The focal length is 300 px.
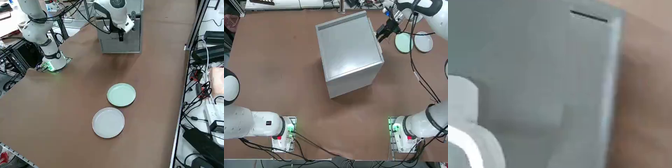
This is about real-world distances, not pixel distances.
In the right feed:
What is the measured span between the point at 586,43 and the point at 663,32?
0.088 meters

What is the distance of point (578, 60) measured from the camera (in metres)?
0.297

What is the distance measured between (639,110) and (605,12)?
0.115 meters

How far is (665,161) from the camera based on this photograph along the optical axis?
0.325 m

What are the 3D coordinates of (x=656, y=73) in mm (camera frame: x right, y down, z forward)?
(106, -11, 332)

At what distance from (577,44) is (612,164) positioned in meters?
0.163

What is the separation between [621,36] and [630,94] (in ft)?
0.224

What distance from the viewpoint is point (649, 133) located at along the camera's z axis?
0.336m

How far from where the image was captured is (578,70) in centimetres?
29.8

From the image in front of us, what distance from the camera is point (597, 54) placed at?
0.327 metres

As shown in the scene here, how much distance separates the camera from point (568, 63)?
283mm

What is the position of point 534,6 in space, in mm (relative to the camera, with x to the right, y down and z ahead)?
(-19, -58, 238)

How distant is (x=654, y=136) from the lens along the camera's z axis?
33.3cm

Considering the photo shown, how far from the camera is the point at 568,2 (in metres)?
0.273

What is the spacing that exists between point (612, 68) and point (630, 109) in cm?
5.2

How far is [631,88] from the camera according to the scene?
350 mm

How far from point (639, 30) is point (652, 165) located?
0.154 meters

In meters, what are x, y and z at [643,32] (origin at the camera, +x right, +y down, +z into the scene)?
(0.093, -0.056, 0.341)
